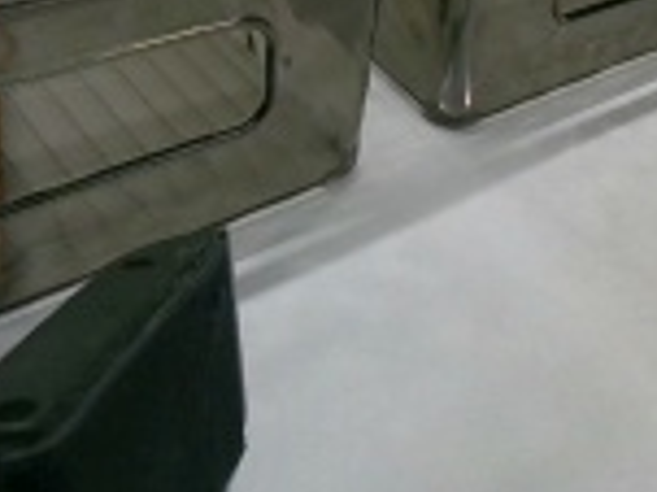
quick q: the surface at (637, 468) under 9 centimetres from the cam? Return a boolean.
False
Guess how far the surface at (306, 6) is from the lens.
Around 21.7 centimetres.
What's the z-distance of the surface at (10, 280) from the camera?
Around 22.1 centimetres.
